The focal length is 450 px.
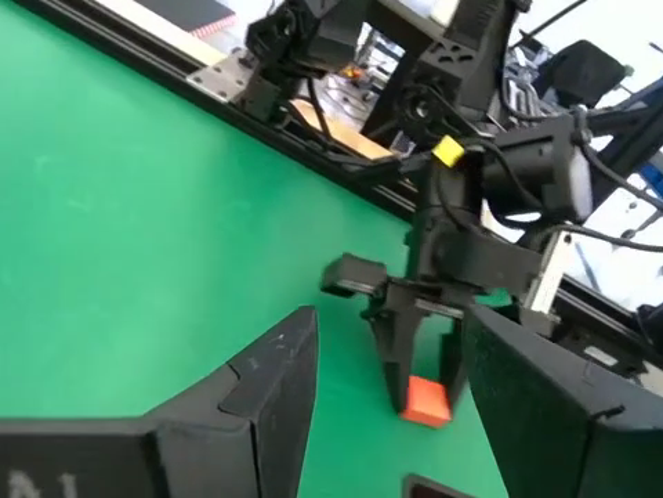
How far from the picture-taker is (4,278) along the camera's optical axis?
26.2cm

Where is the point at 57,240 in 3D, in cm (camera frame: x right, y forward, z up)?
(-17.9, 29.7, 0.6)

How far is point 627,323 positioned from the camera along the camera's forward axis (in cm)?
58.1

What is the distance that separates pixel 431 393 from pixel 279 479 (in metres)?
0.280

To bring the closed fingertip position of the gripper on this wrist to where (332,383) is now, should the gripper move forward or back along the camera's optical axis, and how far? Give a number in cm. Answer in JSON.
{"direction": "forward", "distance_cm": 20.6}

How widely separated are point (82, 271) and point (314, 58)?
0.968 ft

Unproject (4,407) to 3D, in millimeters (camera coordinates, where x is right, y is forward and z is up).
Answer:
(-156, 216, -76)

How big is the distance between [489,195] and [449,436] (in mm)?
180

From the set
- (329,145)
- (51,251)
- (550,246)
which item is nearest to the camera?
(51,251)

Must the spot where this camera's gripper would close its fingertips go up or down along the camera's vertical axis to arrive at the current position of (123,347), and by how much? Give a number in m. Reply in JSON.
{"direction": "down", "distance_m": 0.038}

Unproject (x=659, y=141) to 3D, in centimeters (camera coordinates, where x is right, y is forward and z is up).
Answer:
(31.8, 42.0, 10.4)

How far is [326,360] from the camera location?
12.87 inches

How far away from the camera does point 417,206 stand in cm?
34.6

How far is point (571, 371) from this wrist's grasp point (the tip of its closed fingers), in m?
0.047

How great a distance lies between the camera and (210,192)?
0.406 meters

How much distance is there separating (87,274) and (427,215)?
23.6 cm

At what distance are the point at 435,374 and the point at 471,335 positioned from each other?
0.293 meters

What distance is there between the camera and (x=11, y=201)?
0.993ft

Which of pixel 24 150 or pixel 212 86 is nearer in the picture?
pixel 24 150

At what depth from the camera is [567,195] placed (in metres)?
0.286

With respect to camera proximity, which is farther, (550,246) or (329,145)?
(329,145)

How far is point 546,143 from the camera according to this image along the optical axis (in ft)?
0.967

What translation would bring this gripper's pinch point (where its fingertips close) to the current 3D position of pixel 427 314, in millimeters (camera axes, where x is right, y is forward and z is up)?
(57, 218, -28)

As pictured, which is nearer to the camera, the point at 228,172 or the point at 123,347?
the point at 123,347

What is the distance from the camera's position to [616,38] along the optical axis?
2.835 metres

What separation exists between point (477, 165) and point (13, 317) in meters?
0.315

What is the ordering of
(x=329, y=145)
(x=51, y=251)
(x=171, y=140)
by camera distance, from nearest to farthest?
(x=51, y=251)
(x=171, y=140)
(x=329, y=145)
